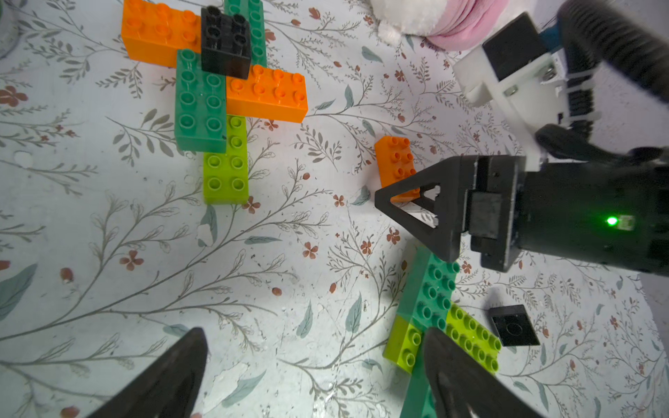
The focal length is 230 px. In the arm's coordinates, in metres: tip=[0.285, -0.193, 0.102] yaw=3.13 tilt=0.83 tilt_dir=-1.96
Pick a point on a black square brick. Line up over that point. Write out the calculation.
Black square brick: pixel (224, 41)
Going straight down, the gripper lands at: (271, 311)
Offset right in the image ≈ -0.052 m
Offset up in the image ≈ 0.173 m
Image right, in the arm's axes = (cos(yaw), sin(yaw)) = (cos(3.13), sin(3.13)) = (-1.000, 0.012)
Image up, in the arm's axes = (-sin(yaw), cos(yaw)) = (-0.012, -1.000)
Move = offset right * image right + offset up * image up = -0.052 * (-1.000, 0.012) + 0.173 * (-0.012, -1.000) = (0.050, -0.174) m
Goal = tip + move = (0.285, -0.193) + (0.050, -0.174) = (0.335, -0.367) m
Length of the move = sqrt(0.050^2 + (-0.174)^2) = 0.181 m
Lined up before the move (within 0.02 m)? 0.181 >= 0.02, so no
